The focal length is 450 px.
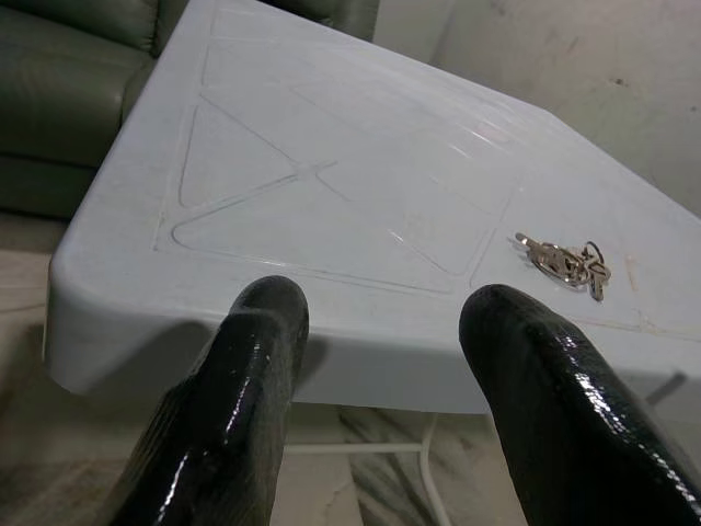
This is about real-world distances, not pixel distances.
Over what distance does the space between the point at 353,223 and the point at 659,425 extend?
18.3cm

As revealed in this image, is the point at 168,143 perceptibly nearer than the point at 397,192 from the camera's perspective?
Yes

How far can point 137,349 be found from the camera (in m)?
0.142

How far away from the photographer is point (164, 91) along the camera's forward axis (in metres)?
0.281

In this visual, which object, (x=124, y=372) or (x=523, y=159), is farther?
(x=523, y=159)

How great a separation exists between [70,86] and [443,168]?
2.925 ft

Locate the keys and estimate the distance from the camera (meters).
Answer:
[566, 262], 0.284 meters

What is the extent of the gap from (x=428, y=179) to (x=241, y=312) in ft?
0.892

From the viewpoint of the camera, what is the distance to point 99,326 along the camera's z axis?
13.5cm

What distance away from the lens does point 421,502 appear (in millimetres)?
915

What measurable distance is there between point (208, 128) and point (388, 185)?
11.6 centimetres

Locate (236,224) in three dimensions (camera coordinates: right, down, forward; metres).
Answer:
(-0.053, -0.017, 0.192)

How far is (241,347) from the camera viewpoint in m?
0.069

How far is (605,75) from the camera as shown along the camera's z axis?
1.071 meters

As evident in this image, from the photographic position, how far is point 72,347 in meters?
0.138

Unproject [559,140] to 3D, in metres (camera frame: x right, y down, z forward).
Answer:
(0.333, -0.202, 0.734)

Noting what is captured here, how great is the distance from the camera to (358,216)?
9.50 inches

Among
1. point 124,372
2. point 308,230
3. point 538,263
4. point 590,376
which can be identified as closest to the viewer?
point 590,376
